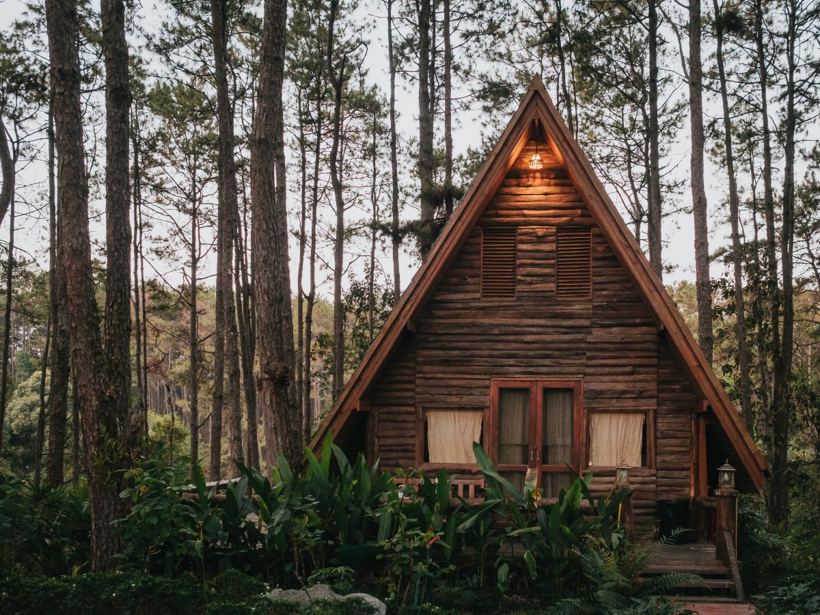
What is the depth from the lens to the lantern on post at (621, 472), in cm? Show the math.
Opposite edges: (623, 460), (622, 486)
Actual size across the line of sight ≈ 34.5 cm
Apparent size = √((623 - 622)² + (486 - 460)²) = 26 px
Focal length ≈ 690 px
Depth = focal length × actual size / apparent size = 690 × 34.5 / 26 = 915.6 cm
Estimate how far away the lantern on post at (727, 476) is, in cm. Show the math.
Opposite edges: (726, 460), (725, 489)
Actual size across the line of sight ≈ 37.1 cm
Apparent size = √((726 - 725)² + (489 - 460)²) = 29 px
Depth = focal length × actual size / apparent size = 690 × 37.1 / 29 = 882.7 cm
